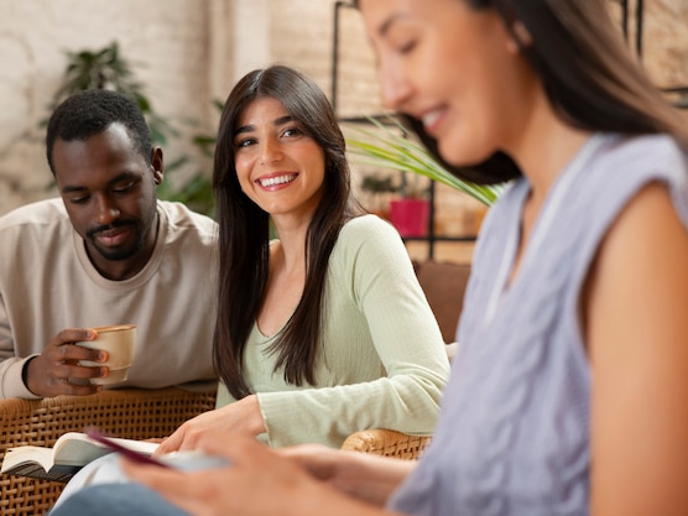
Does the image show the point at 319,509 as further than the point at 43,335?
No

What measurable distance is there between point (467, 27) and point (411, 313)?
0.95 metres

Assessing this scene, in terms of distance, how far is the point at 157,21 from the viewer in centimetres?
522

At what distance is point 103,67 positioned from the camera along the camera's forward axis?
485 cm

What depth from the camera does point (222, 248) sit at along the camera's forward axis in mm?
2026

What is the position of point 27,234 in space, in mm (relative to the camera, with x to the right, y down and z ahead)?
(-689, -51, 2145)

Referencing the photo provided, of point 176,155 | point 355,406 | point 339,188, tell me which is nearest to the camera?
point 355,406

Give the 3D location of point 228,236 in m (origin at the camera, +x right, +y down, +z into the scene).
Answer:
(-0.24, -0.04, 2.02)

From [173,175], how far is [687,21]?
3.95 meters

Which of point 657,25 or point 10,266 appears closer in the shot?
point 10,266

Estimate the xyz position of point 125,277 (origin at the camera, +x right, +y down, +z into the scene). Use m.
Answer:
(-0.48, 0.04, 2.17)

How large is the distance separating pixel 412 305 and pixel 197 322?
0.66 meters

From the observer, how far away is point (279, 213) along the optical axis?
6.29 feet

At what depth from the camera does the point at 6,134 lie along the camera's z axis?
15.4 feet

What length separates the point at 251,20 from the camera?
5.27m

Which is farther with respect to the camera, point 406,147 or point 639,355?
point 406,147

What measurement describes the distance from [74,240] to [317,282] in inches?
25.3

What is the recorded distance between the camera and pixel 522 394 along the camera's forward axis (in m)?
0.77

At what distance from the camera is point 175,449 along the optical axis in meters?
1.52

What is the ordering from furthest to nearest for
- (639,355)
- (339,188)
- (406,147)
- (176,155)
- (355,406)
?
1. (176,155)
2. (406,147)
3. (339,188)
4. (355,406)
5. (639,355)

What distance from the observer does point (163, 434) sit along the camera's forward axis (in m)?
2.17

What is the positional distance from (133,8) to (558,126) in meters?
4.67

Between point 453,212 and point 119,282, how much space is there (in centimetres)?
468
